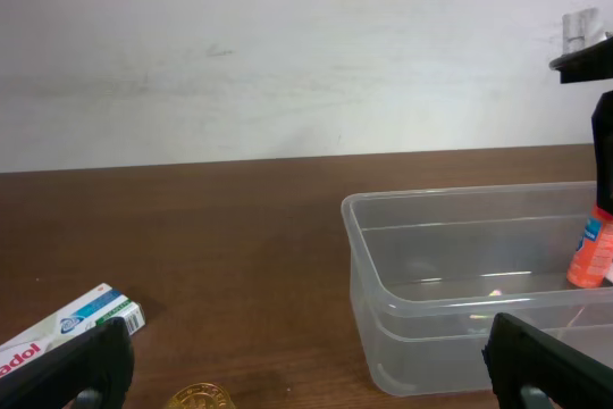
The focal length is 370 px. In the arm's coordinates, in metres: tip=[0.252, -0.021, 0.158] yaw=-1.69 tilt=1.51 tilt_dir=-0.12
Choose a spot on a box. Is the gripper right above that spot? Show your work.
Box: at (103, 305)
Going straight down, the gripper lands: below the picture
Error right in the picture: about -0.171 m
Error up in the picture: about 0.154 m
Picture right, in the arm's axes = (cos(yaw), sin(yaw)) = (cos(-1.69), sin(-1.69)) = (-0.119, -0.993)
Picture up, in the arm's axes = (-sin(yaw), cos(yaw)) = (0.993, -0.119)
Move = error right * picture right + error up * picture up = -0.171 * (-0.119, -0.993) + 0.154 * (0.993, -0.119) = (0.173, 0.151) m
New position = tip + move = (0.252, -0.021) + (0.173, 0.151) = (0.425, 0.130) m
Distance to move = sqrt(0.173^2 + 0.151^2) = 0.230 m
Lined up (within 0.02 m)? 0.230 >= 0.02, so no
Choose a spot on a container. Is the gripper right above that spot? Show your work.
Container: at (462, 251)
Going straight down, the gripper lands: below the picture
Error right in the picture: about 0.141 m
Error up in the picture: about 0.214 m
Picture right, in the arm's axes = (cos(yaw), sin(yaw)) = (cos(-1.69), sin(-1.69)) = (-0.119, -0.993)
Picture up, in the arm's axes = (-sin(yaw), cos(yaw)) = (0.993, -0.119)
Move = error right * picture right + error up * picture up = 0.141 * (-0.119, -0.993) + 0.214 * (0.993, -0.119) = (0.196, -0.165) m
New position = tip + move = (0.252, -0.021) + (0.196, -0.165) = (0.448, -0.186) m
Distance to move = sqrt(0.196^2 + (-0.165)^2) = 0.256 m
Lined up (within 0.02 m)? 0.256 >= 0.02, so no
